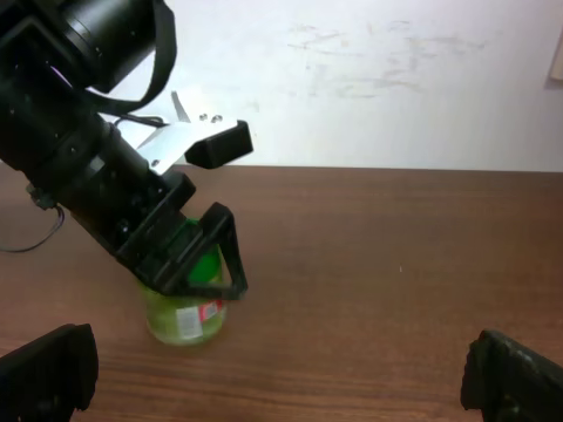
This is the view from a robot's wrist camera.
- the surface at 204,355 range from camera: 30.0 cm
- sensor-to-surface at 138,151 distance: 26.7 cm
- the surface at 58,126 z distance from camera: 19.9 cm
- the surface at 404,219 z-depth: 48.0 cm
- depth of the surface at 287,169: 62.0 cm
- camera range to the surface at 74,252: 42.4 cm
